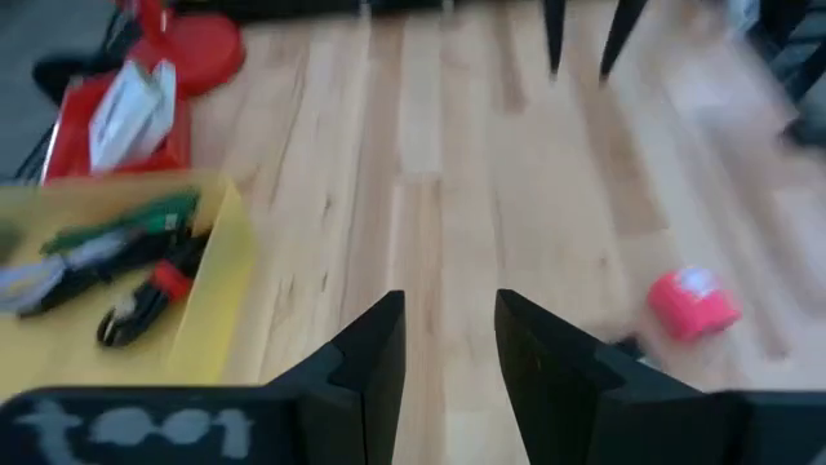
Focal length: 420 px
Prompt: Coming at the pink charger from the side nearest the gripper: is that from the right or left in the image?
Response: left

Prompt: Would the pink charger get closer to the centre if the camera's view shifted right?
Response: yes

